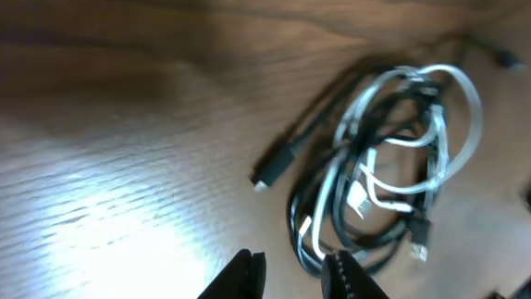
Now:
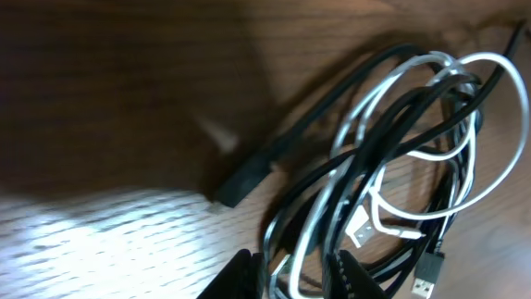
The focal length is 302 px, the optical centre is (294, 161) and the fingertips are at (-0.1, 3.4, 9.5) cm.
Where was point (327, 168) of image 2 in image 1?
[331, 156]
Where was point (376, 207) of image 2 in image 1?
[371, 185]
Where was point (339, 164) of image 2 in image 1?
[339, 151]
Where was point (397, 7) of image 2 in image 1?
[369, 39]
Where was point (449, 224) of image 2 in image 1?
[434, 196]
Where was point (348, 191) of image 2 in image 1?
[347, 171]
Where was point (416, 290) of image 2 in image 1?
[413, 253]
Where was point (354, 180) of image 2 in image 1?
[350, 161]
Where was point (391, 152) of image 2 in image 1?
[374, 141]
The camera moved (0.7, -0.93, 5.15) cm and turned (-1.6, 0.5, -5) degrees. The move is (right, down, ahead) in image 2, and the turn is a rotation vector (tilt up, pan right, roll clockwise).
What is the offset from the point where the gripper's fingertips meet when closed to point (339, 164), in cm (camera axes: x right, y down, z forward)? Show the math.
Same point in image 1: (339, 151)
Lens distortion: small
Corrected for the turn = (339, 151) rotated by (1.6, -0.5, 5) degrees = (337, 146)
Parallax in y = 146 - 164 = -18 px
Pixels from centre = 146 - 161 = -15 px
Depth = (focal length * move down - pixels from centre * move ahead) / parallax = (302 * (-0.93) - (-15) * 5.15) / (-18) = (-280.86 - (-77.25)) / (-18) = -203.61 / (-18) = 11.3 cm
Right of the camera = (x - centre x) * depth / focal length = (339 - 294) * 11.3 / 302 = 1.7 cm
Down from the camera = (y - centre y) * depth / focal length = (164 - 161) * 11.3 / 302 = 0.1 cm
Offset = (right, down, depth) - fingertips = (1.7, 0.1, 11.3) - (-0.1, 3.4, 9.5) = (1.8, -3.3, 1.8) cm
Would the fingertips close on that exact spot? no
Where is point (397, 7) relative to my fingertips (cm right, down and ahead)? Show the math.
Same point in image 1: (369, 39)
Lens distortion: small
Corrected for the turn = (369, 39) rotated by (1.6, -0.5, 5) degrees = (378, 36)
Parallax in y = 36 - 7 = 29 px
Pixels from centre = 36 - 161 = -125 px
Depth = (focal length * move down - pixels from centre * move ahead) / parallax = (302 * (-0.93) - (-125) * 5.15) / 29 = (-280.86 - (-643.75)) / 29 = 362.89 / 29 = 12.5 cm
Right of the camera = (x - centre x) * depth / focal length = (397 - 294) * 12.5 / 302 = 4.3 cm
Down from the camera = (y - centre y) * depth / focal length = (7 - 161) * 12.5 / 302 = -6.4 cm
Offset = (right, down, depth) - fingertips = (4.3, -6.4, 12.5) - (-0.1, 3.4, 9.5) = (4.4, -9.8, 3.0) cm
Would the fingertips close on that exact spot? no
